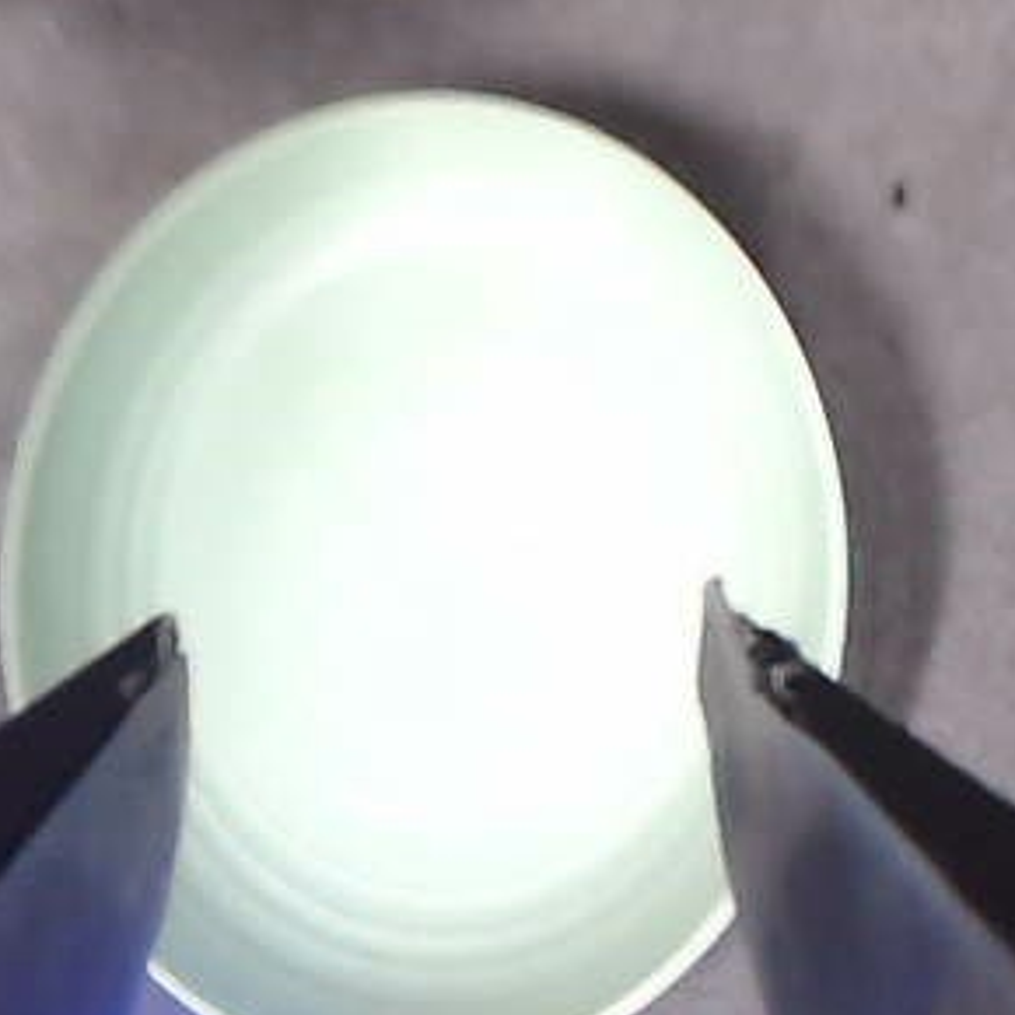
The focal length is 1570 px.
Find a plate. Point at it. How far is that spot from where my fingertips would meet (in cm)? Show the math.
Where the fingertips would meet: pixel (453, 656), depth: about 13.4 cm
Plate: pixel (432, 320), depth: about 34.7 cm
Forward = object depth - fingertip depth = 34.7 - 13.4 = 21.3 cm
Right of the fingertips: about -0.5 cm
Down from the fingertips: about -3.3 cm
Straight-line distance = sqrt(forward^2 + right^2 + down^2) = sqrt(21.3^2 + (-0.5)^2 + (-3.3)^2) = 21.6 cm
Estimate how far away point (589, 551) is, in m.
0.324
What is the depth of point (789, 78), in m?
0.327
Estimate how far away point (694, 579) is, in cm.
31.3
